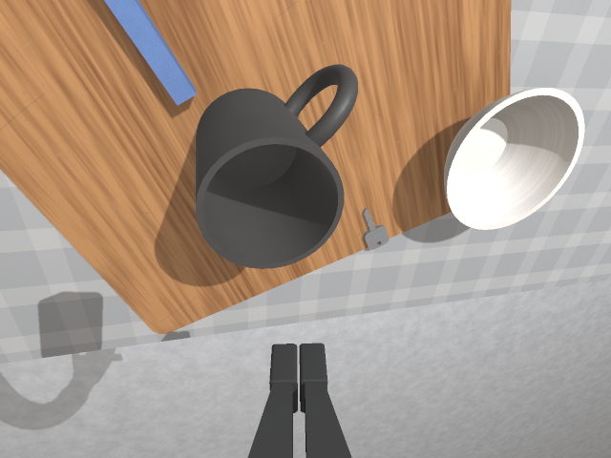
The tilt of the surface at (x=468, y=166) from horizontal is 0°.
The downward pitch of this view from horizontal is 54°.
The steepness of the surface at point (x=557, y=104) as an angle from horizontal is 68°.
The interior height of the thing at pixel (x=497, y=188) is 38 millimetres.
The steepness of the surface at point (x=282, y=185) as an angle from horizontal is 90°.
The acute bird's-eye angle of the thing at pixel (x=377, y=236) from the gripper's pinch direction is 67°.
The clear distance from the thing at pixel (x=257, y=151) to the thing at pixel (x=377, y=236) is 72 millimetres.
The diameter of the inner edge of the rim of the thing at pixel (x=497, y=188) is 95 millimetres.
